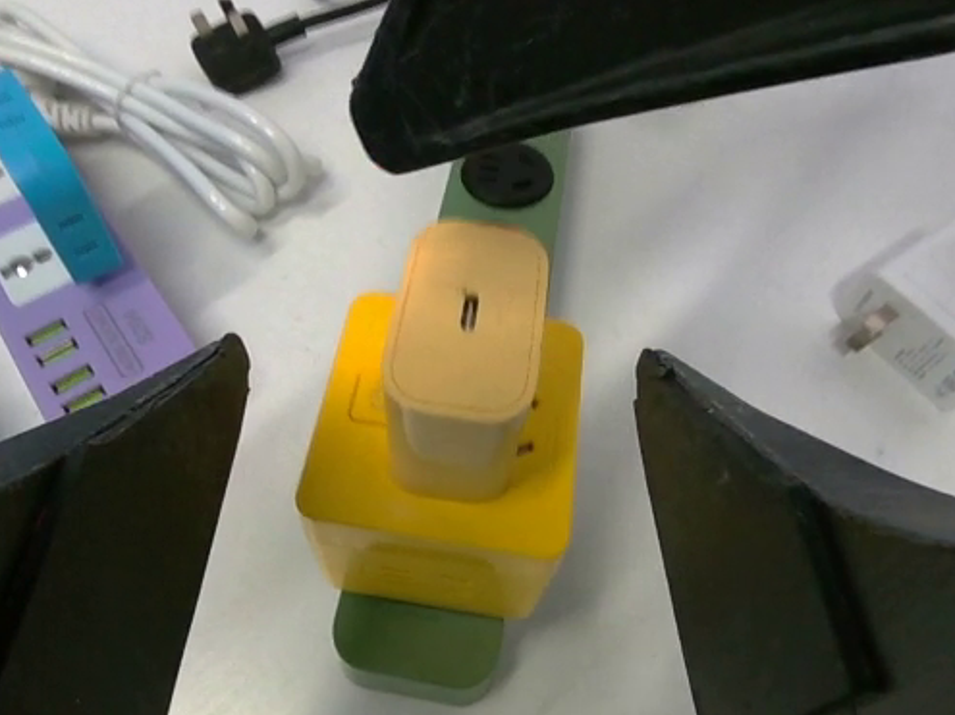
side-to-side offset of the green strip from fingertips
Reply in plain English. The lateral offset of the green strip from the gripper fingertips is 7 mm left.
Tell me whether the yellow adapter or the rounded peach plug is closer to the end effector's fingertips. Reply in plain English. Out of the yellow adapter and the rounded peach plug, the TCP is closer to the rounded peach plug.
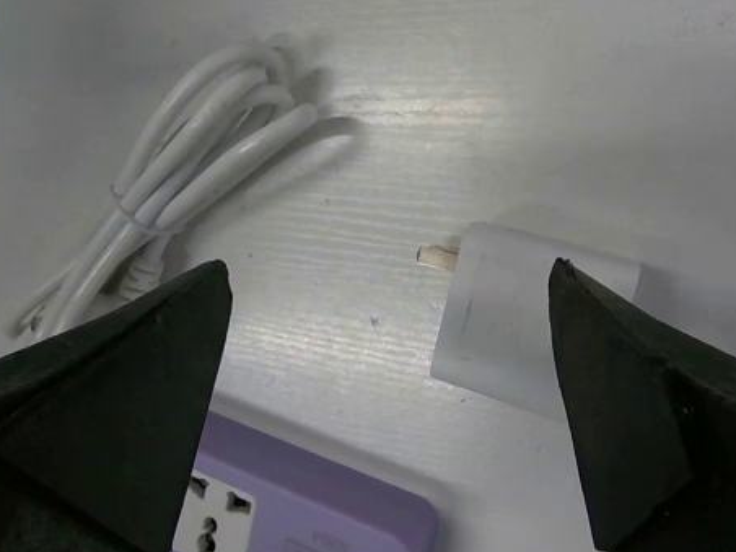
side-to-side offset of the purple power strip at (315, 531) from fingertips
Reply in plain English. The lateral offset of the purple power strip at (315, 531) from the gripper fingertips is 27 mm left.
